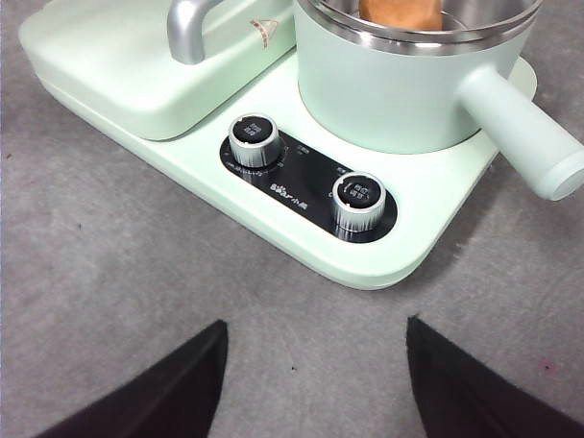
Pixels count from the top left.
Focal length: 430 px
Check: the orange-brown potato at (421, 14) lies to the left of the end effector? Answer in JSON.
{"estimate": false}
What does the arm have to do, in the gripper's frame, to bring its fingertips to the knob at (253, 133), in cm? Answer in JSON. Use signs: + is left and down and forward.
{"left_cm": 4, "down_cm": -3, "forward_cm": 19}
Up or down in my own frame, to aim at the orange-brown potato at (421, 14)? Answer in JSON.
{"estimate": "up"}
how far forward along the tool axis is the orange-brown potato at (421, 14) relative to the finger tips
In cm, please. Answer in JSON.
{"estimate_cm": 19}
